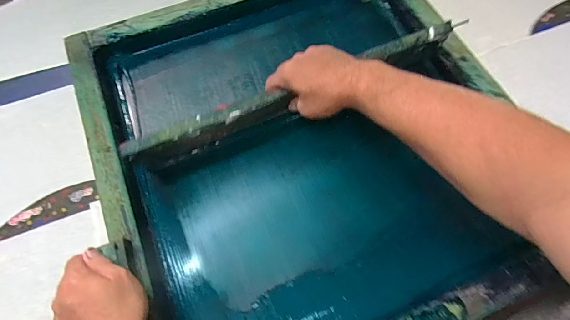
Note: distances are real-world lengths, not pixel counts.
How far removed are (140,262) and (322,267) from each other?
0.243 m

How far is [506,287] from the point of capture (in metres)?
0.408

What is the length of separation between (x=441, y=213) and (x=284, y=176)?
0.766ft

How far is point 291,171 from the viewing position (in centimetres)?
51.5

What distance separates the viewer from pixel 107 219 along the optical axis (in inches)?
17.80

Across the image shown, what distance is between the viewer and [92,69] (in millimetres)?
555

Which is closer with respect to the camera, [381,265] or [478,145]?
[478,145]

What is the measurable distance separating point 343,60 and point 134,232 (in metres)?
0.357

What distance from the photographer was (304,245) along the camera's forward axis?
1.553 ft

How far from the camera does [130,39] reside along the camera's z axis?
1.943 feet

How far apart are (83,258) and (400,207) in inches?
16.62

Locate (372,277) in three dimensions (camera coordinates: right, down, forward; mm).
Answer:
(122, 163, 454)

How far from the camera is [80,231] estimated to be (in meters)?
0.485

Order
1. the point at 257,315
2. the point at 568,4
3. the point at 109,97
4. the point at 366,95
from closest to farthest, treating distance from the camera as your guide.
the point at 366,95 → the point at 257,315 → the point at 109,97 → the point at 568,4

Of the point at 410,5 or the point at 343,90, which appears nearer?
the point at 343,90

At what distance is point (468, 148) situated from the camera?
297mm

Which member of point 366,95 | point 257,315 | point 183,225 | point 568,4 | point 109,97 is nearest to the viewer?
point 366,95

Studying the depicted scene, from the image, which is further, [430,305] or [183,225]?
[183,225]

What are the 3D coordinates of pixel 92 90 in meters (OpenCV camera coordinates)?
(-0.316, -0.115, 0.538)

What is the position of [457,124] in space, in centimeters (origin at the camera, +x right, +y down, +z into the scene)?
(16.1, -3.3, 30.6)

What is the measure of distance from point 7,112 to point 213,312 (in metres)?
0.508

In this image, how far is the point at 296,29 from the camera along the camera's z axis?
2.110ft

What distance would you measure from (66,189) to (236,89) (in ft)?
1.047
